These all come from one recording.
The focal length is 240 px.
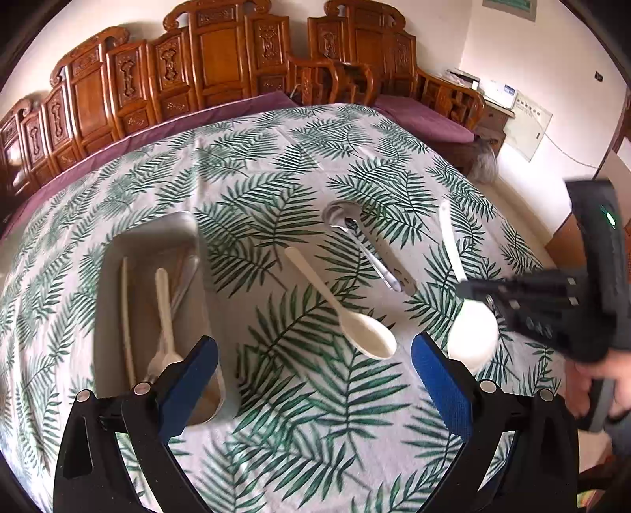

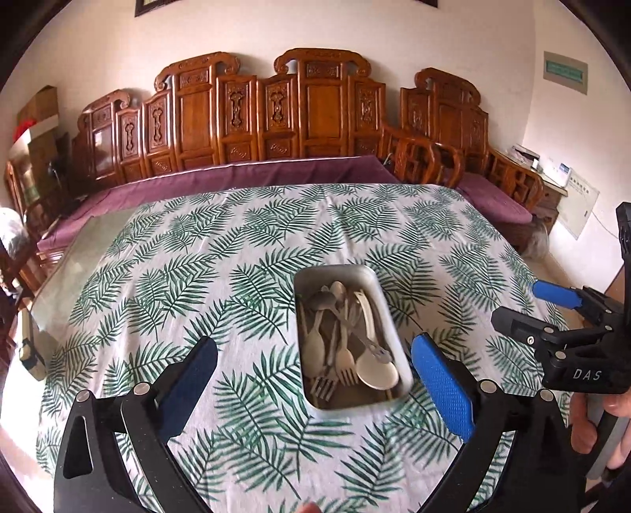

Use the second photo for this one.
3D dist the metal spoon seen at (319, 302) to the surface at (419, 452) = 264 mm
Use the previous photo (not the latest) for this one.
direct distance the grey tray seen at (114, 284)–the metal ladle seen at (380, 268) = 296 mm
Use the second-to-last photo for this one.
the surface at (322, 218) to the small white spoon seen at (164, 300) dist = 211 mm
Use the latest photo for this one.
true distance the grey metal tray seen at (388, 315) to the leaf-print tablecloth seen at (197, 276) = 335 mm
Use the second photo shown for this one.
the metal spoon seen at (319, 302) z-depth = 376 mm
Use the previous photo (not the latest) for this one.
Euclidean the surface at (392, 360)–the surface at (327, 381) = 64 mm
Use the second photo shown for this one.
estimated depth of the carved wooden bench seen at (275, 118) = 1094 mm
